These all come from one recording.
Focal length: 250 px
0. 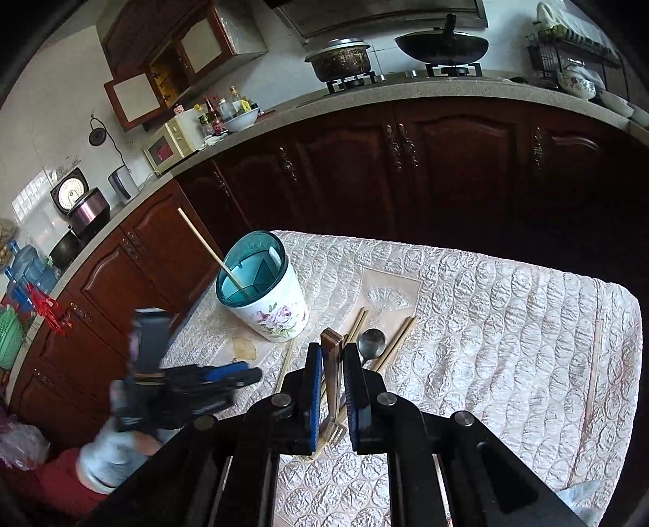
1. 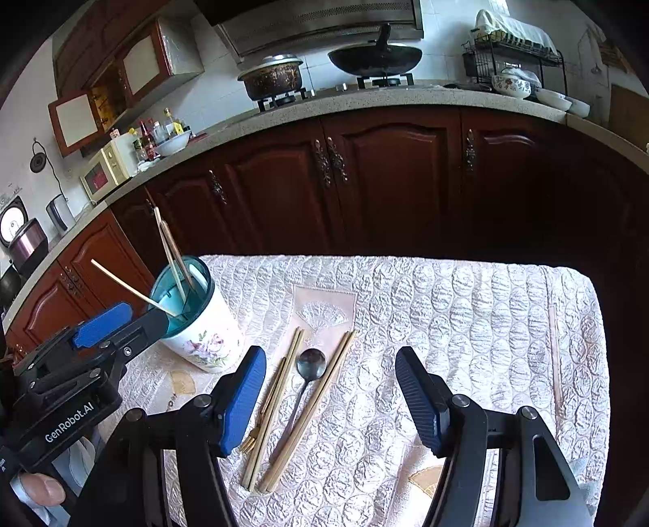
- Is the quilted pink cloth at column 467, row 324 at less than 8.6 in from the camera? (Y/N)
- N
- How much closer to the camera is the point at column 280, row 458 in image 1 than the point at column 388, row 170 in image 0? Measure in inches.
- 19.0 in
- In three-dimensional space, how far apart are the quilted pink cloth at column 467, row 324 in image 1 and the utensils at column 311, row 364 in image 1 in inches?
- 8.1 in
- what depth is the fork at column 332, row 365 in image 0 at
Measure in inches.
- 4.7 in
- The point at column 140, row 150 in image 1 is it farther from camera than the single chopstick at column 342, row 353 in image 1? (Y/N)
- Y
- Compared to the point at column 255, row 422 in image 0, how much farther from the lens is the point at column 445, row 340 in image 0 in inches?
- 9.1 in
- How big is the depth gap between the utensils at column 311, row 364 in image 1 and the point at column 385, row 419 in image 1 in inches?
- 2.2 in
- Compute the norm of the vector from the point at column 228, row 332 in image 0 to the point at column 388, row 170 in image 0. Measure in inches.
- 25.6 in
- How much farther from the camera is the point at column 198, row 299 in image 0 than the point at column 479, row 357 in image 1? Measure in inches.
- 44.8 in
